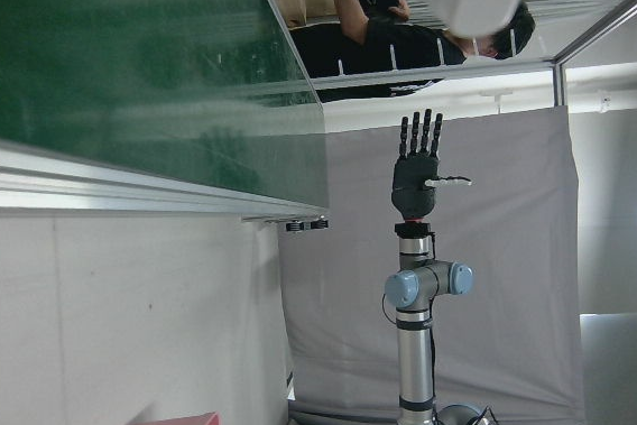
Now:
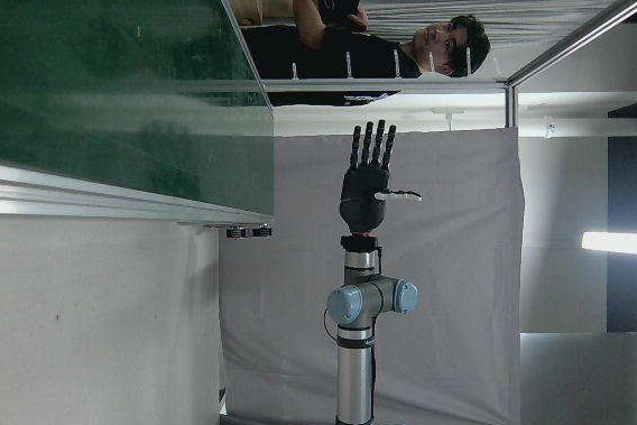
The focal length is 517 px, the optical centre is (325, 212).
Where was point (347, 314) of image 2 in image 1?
[404, 297]
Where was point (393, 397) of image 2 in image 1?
[454, 379]
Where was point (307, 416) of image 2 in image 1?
[371, 399]
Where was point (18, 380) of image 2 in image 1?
[124, 360]
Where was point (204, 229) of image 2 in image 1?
[265, 225]
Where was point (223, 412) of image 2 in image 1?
[291, 397]
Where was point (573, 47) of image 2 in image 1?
[619, 22]
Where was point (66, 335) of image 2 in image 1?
[158, 322]
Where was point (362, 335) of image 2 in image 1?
[420, 317]
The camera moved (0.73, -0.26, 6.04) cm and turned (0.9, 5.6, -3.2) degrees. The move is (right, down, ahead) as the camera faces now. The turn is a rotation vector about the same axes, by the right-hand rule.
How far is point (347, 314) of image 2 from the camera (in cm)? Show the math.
Same point in image 1: (404, 297)
Lens distortion: small
With the camera's turn undone = (404, 297) rotated by (-0.9, -5.6, 3.2) degrees = (348, 307)
Parallax in y = 307 - 314 = -7 px, too small to triangulate
Depth ≈ 109.1 cm
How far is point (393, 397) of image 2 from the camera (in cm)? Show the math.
Same point in image 1: (454, 379)
Lens distortion: small
With the camera's turn undone = (454, 379) rotated by (-0.9, -5.6, 3.2) degrees = (392, 390)
Parallax in y = 390 - 397 = -7 px, too small to triangulate
Depth ≈ 158.4 cm
